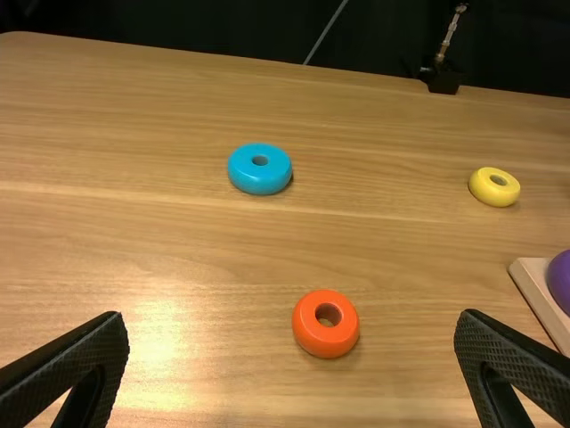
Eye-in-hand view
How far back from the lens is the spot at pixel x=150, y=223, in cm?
Estimated at 28.1 centimeters.
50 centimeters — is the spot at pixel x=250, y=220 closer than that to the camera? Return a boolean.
true
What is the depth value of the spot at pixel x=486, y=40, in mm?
That's 661 millimeters.
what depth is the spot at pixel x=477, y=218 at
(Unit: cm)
Around 33.8 centimeters.
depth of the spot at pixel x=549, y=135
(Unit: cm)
It's 49.7 centimeters away.
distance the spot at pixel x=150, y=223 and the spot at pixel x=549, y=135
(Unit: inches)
It's about 21.6 inches.
